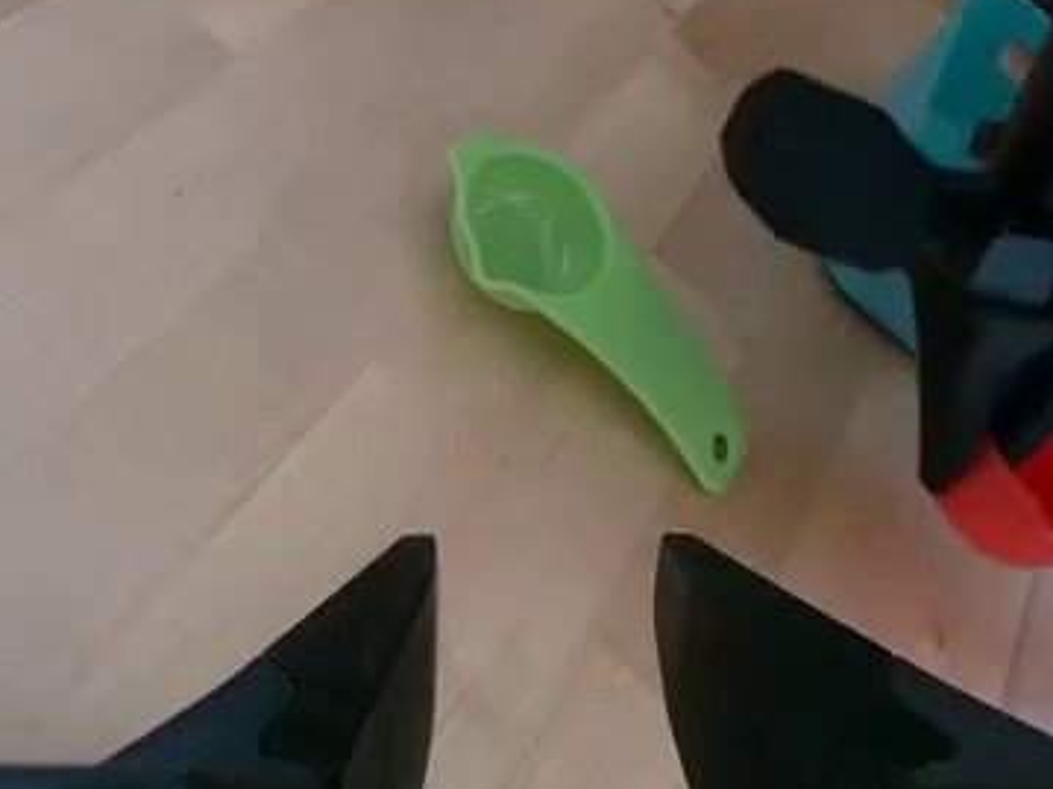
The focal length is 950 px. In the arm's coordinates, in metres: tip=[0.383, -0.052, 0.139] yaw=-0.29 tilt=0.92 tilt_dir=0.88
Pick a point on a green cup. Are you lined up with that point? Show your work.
Green cup: pixel (532, 227)
Where the gripper would land if it went straight down: (223, 734)
Error right in the picture ≈ 0.076 m
Error up in the picture ≈ 0.158 m
Picture right, in the arm's axes = (cos(yaw), sin(yaw)) = (cos(-0.29), sin(-0.29)) = (0.958, -0.286)
Picture up, in the arm's axes = (-sin(yaw), cos(yaw)) = (0.286, 0.958)
Move = error right × picture right + error up × picture up = 0.076 × (0.958, -0.286) + 0.158 × (0.286, 0.958) = (0.118, 0.130) m
New position = tip + move = (0.383, -0.052) + (0.118, 0.130) = (0.501, 0.078) m
Distance to move = √(0.118² + 0.130²) = 0.176 m
Lined up (within 0.02 m)? 0.176 ≥ 0.02, so no
